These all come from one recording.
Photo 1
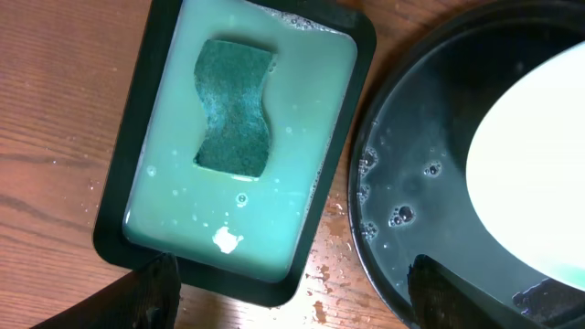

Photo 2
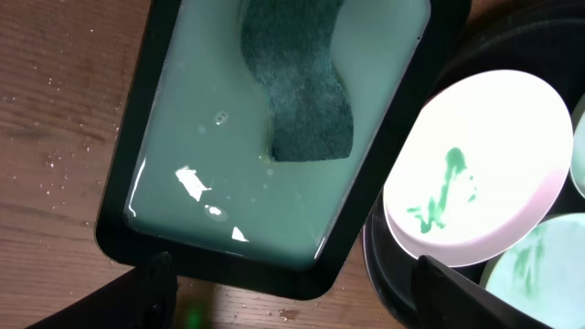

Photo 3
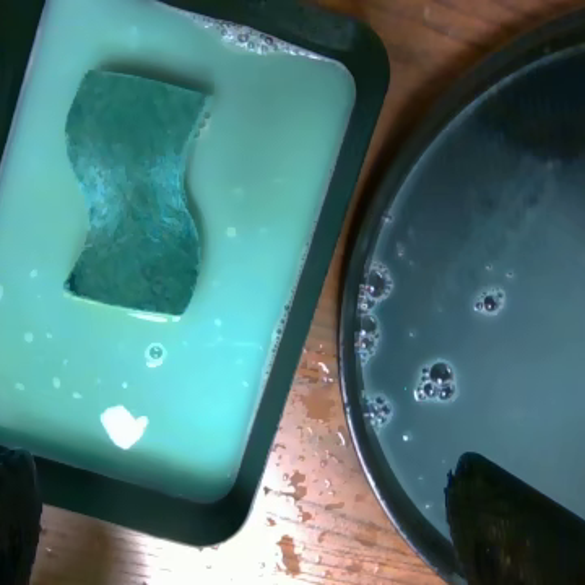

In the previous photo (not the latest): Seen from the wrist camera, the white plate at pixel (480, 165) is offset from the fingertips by 174 mm right.
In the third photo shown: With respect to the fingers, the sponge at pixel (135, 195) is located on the left.
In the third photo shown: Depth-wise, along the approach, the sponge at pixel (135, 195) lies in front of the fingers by 184 mm.
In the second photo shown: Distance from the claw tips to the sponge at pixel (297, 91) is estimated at 140 mm.
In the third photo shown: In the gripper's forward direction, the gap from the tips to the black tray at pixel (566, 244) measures 208 mm.
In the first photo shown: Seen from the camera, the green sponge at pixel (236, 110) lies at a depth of 260 mm.
